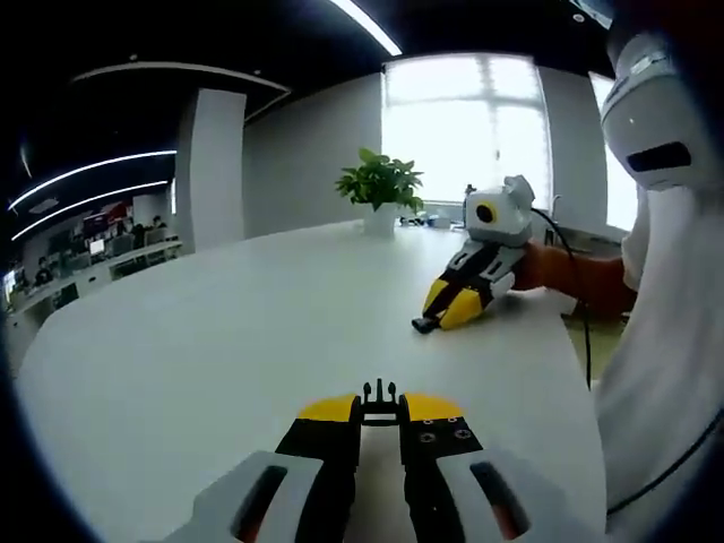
camera proximity the spot at x=299, y=284 vs the spot at x=397, y=369 - the spot at x=397, y=369
camera proximity the spot at x=287, y=177 vs the spot at x=367, y=105 - the spot at x=367, y=105
camera proximity the spot at x=491, y=387 vs the spot at x=304, y=97 - the spot at x=491, y=387
distance camera to the spot at x=293, y=218 - 307 cm
spatial distance the spot at x=299, y=284 to the spot at x=367, y=105 - 271 cm
